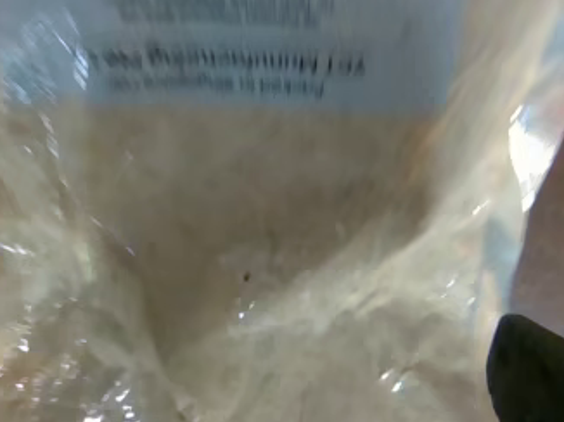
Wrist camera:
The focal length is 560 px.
To point right at the light-blue printed label at pixel (234, 4), the image-frame shift for the gripper is up.
Laterally, the light-blue printed label at pixel (234, 4) lies away from the gripper tips by 0.1 in to the right.
Depth-wise, along the approach, the light-blue printed label at pixel (234, 4) lies in front of the fingers by 1.8 in.
